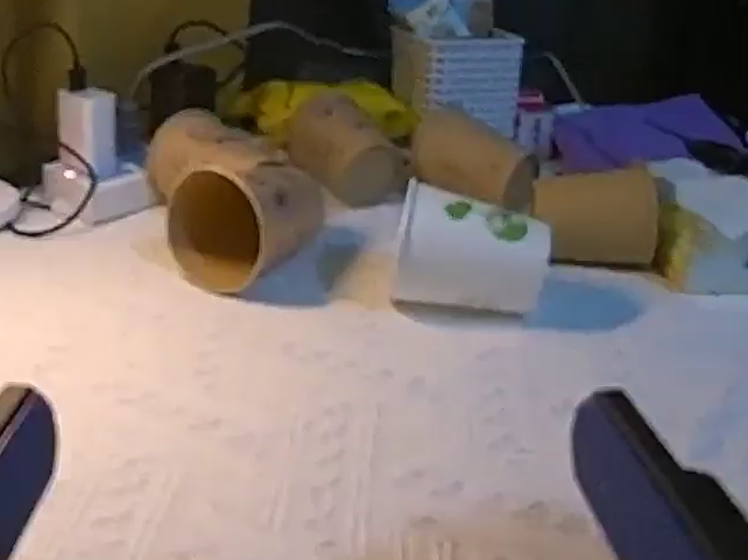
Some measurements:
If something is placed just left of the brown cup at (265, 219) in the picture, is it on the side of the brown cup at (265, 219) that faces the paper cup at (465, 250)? no
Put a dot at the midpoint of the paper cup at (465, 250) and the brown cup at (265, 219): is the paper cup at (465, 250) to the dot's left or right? right
